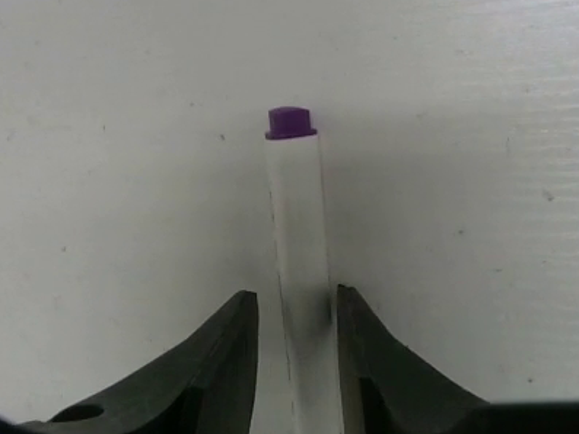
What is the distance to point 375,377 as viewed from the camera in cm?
8.6

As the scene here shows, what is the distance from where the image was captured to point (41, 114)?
0.165 m

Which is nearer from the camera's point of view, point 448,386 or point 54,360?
point 448,386

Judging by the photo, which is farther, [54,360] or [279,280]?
[54,360]

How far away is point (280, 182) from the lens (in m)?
0.139

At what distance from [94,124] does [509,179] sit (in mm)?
110

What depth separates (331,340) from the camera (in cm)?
14.8

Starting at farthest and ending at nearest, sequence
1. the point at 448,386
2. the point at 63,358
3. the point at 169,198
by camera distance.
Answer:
the point at 63,358 → the point at 169,198 → the point at 448,386

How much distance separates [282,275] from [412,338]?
3.7 centimetres

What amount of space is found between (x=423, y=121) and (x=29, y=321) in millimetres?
137

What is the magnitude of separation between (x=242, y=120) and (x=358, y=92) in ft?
0.099

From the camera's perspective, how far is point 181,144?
0.154m

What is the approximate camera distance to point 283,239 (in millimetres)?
142

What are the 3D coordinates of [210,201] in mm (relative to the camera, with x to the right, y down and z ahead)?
(-21, -4, 155)

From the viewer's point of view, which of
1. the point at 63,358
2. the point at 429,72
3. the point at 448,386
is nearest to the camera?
the point at 448,386

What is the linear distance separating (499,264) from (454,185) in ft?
0.072

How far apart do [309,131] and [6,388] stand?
5.48 inches

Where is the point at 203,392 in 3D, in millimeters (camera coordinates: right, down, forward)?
(-12, 26, 84)

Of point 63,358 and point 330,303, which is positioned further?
point 63,358

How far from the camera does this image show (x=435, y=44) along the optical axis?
0.420 feet

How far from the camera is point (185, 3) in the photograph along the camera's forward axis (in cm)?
14.4

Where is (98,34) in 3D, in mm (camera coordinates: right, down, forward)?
(-50, -48, 154)

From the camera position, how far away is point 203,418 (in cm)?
8.4
